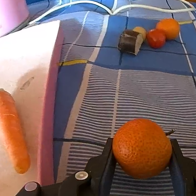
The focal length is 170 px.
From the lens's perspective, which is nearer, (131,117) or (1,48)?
(131,117)

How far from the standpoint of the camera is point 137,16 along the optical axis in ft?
0.952

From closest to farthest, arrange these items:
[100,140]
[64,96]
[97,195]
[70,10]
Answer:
[97,195]
[100,140]
[64,96]
[70,10]

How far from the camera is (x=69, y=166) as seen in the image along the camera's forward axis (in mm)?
133

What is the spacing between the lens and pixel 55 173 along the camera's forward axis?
0.130m

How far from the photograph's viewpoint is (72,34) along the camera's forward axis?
0.919 ft

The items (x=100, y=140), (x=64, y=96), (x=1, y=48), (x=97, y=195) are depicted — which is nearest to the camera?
(x=97, y=195)

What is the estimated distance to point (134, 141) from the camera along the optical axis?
0.092m

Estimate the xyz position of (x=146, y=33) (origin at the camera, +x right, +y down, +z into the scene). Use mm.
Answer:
(72, -101, 244)

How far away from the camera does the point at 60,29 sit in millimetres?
245

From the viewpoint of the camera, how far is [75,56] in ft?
0.774

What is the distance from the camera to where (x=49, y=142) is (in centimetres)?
13.9

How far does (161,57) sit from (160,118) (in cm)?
10.4

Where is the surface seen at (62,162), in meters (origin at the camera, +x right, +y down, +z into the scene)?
(-0.032, 0.053, 0.135)

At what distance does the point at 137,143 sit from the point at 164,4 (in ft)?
1.162

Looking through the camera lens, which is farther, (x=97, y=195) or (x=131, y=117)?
(x=131, y=117)

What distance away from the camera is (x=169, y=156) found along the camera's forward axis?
0.091m

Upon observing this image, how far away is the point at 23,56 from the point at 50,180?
20.3cm

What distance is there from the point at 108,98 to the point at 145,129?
86 mm

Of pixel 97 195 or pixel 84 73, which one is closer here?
pixel 97 195

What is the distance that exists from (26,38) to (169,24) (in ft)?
0.782

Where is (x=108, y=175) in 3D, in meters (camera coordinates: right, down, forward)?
(0.004, 0.041, 0.085)

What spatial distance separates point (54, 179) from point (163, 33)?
23.7 cm
